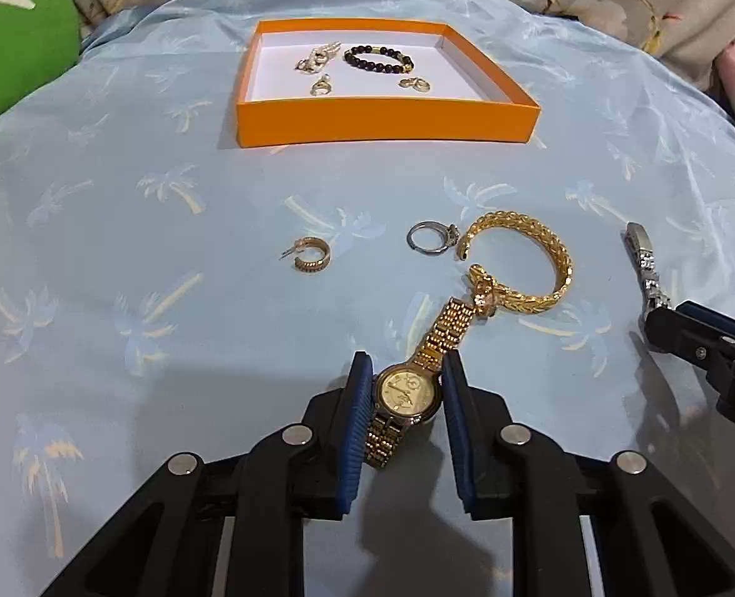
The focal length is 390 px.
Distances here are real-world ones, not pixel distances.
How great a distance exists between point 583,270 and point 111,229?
25.2 cm

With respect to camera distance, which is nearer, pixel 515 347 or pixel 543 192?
pixel 515 347

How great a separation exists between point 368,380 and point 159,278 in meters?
0.109

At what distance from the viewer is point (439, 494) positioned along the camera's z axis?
0.115 m

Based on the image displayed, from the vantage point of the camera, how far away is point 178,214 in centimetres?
18.1

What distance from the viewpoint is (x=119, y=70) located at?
27.5cm

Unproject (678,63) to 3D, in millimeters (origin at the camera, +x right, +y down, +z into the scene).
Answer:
(562, -420, 429)

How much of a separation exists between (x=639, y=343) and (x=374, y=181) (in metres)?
0.166

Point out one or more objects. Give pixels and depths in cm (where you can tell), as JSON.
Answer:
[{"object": "gold bangle", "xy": [531, 269]}, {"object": "gold watch", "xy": [407, 391], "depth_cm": 11.7}, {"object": "dark bead bracelet", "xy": [379, 57]}, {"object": "silver ring", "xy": [427, 238]}, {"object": "gold hoop earring", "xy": [312, 256]}, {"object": "orange box", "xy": [387, 128], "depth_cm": 22.6}]

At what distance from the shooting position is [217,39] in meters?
0.323

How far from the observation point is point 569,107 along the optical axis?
0.306 meters

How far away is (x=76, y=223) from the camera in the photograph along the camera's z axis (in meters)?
0.170

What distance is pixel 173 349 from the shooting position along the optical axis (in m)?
0.137

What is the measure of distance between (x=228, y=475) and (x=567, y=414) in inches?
4.84

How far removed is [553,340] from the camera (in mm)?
154

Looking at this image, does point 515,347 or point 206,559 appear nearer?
point 206,559

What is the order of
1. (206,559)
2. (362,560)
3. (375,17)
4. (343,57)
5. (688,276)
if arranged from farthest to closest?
(375,17), (343,57), (688,276), (362,560), (206,559)

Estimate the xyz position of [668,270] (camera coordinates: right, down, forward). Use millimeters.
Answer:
(187, -13, 186)
